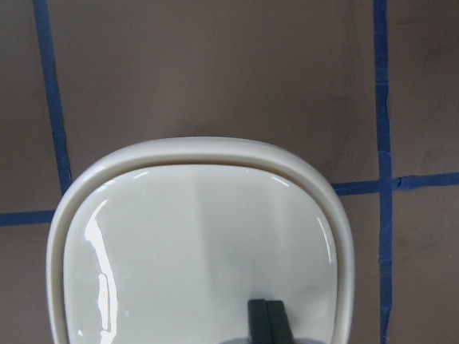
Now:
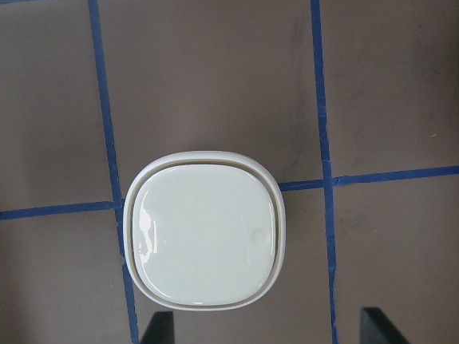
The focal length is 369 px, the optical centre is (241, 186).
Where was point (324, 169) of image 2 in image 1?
[381, 165]
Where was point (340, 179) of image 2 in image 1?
[404, 180]
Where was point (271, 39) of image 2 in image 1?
out of view
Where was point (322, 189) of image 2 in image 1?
[376, 195]
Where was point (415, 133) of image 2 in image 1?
out of view
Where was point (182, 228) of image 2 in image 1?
[162, 286]
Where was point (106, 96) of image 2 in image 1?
[49, 49]
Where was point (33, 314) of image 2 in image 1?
out of view
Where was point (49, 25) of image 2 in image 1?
out of view
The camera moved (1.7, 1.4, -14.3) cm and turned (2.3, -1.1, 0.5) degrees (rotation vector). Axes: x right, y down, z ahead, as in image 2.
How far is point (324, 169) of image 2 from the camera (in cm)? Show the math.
Match in image 1: (381, 165)
Lens distortion: small
Corrected for the turn = (381, 165) rotated by (-2.3, 1.1, -0.5) degrees = (389, 178)
Disparity in x = 389 − 324 = 65 px
Pixels from centre = 389 − 241 = 148 px
Depth = (focal length × move right − pixels from centre × move ahead) ÷ disparity = (369 × 1.7 − 148 × (-14.3)) ÷ 65 = (627.3 − (-2116.4)) ÷ 65 = 2743.7 ÷ 65 = 42.2 cm
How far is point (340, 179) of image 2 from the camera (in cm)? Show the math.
Match in image 1: (404, 180)
Lens distortion: small
Corrected for the turn = (404, 180) rotated by (-2.3, 1.1, -0.5) degrees = (413, 193)
Disparity in x = 413 − 340 = 73 px
Pixels from centre = 413 − 241 = 172 px
Depth = (focal length × move right − pixels from centre × move ahead) ÷ disparity = (369 × 1.7 − 172 × (-14.3)) ÷ 73 = (627.3 − (-2459.6)) ÷ 73 = 3086.9 ÷ 73 = 42.3 cm
